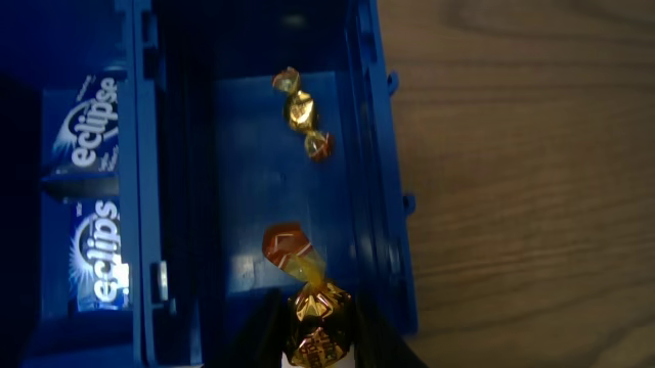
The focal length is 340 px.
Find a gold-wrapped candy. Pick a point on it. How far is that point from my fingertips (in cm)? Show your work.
Where the fingertips would meet: at (326, 290), depth ≈ 9.9 cm
Gold-wrapped candy: at (301, 110), depth ≈ 20.3 cm
Ahead = object depth - fingertip depth = 20.3 - 9.9 = 10.4 cm
Right of the fingertips ≈ -1.5 cm
Down from the fingertips ≈ -7.7 cm
Straight-line distance = √(ahead² + right² + down²) = √(10.4² + (-1.5)² + (-7.7)²) = 13.0 cm
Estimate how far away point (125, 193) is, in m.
0.124
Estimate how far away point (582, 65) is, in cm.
24.2
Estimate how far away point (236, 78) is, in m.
0.215
